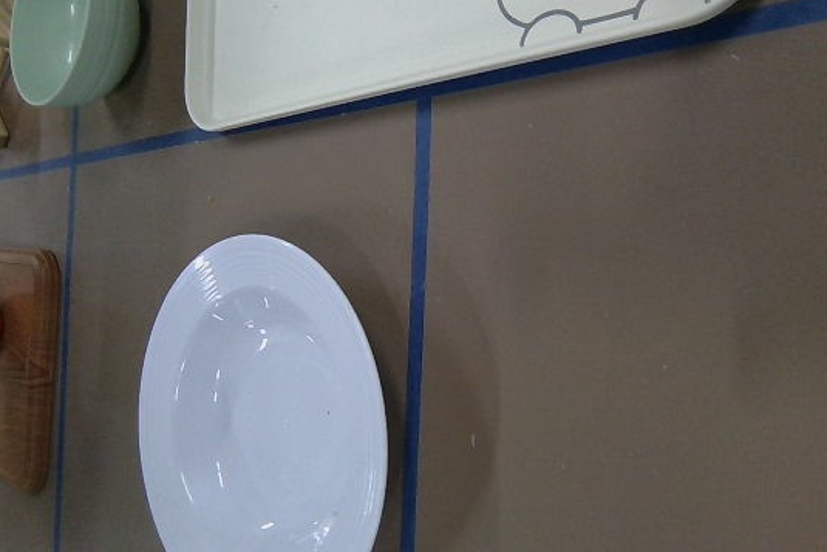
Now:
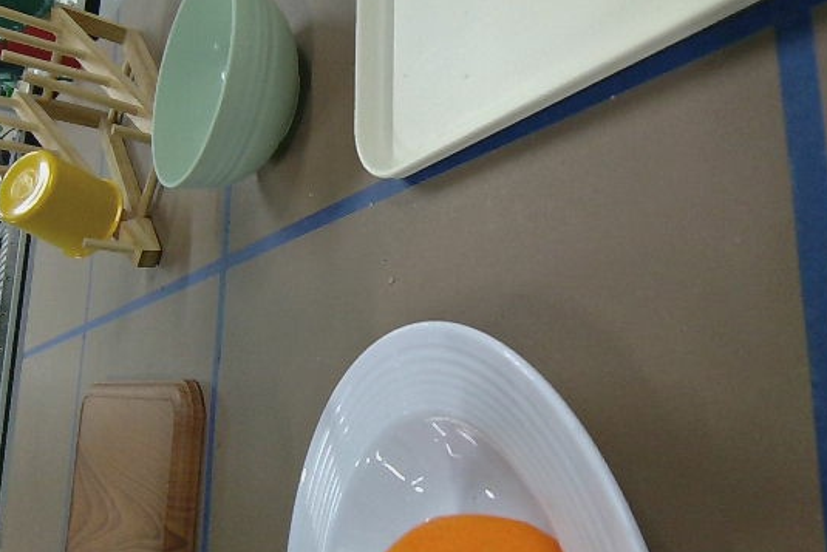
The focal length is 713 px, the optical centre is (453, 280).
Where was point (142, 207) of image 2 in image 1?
out of view
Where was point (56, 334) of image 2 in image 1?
out of view
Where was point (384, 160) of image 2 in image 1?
[206, 117]
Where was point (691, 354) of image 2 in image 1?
[367, 268]
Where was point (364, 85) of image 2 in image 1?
[192, 56]
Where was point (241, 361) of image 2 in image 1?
[92, 240]
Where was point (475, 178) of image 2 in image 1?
[266, 143]
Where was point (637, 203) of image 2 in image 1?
[350, 182]
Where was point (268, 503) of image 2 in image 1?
[117, 344]
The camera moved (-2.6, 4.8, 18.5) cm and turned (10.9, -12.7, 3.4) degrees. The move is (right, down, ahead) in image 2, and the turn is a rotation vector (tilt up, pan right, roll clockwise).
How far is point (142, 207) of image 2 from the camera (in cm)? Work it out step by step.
Same point in image 1: out of view, so can't triangulate
Depth ≈ 63.6 cm
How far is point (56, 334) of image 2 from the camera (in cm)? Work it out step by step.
Same point in image 1: out of view, so can't triangulate
Depth ≈ 90.8 cm
